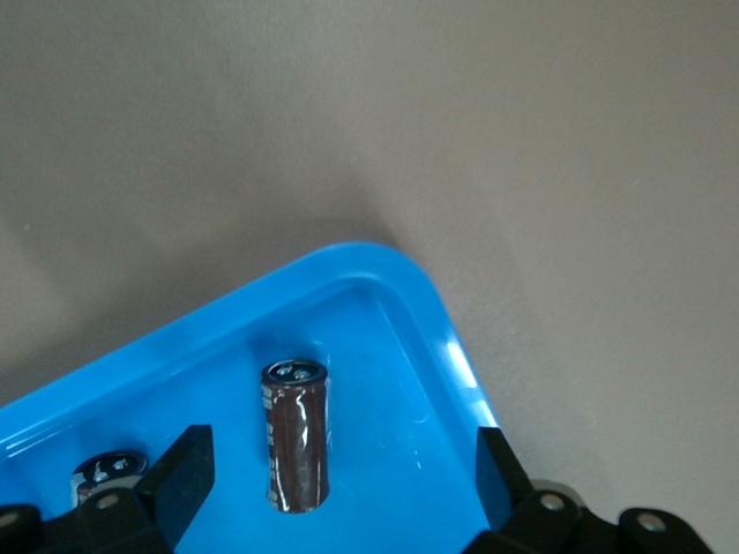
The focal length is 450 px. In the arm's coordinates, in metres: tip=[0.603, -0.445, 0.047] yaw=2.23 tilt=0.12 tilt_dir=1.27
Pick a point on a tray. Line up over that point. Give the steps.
Tray: pixel (355, 308)
Spot straight below the gripper: (344, 392)
Offset right in the image ≈ 0.007 m
Offset up in the image ≈ 0.041 m
Image right, in the arm's axes = (cos(yaw), sin(yaw)) = (cos(2.23), sin(2.23)) = (-0.612, 0.790)
Image up, in the arm's axes = (-sin(yaw), cos(yaw)) = (-0.790, -0.612)
Move = offset right · image right + offset up · image up = 0.007 · (-0.612, 0.790) + 0.041 · (-0.790, -0.612) = (-0.037, -0.020) m
Goal = tip + move = (0.603, -0.445) + (-0.037, -0.020) = (0.566, -0.465) m
Distance to move = √((-0.037)² + (-0.020)²) = 0.042 m
Lined up before moving (within 0.02 m)? 0.042 ≥ 0.02, so no
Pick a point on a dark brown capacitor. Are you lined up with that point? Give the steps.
Dark brown capacitor: pixel (293, 386)
Spot straight below the gripper: (344, 392)
Offset right in the image ≈ -0.020 m
Offset up in the image ≈ 0.017 m
Image right, in the arm's axes = (cos(yaw), sin(yaw)) = (cos(2.23), sin(2.23)) = (-0.612, 0.790)
Image up, in the arm's axes = (-sin(yaw), cos(yaw)) = (-0.790, -0.612)
Move = offset right · image right + offset up · image up = -0.020 · (-0.612, 0.790) + 0.017 · (-0.790, -0.612) = (-0.001, -0.026) m
Goal = tip + move = (0.603, -0.445) + (-0.001, -0.026) = (0.602, -0.471) m
Distance to move = √((-0.001)² + (-0.026)²) = 0.026 m
Lined up (within 0.02 m)? 0.026 ≥ 0.02, so no
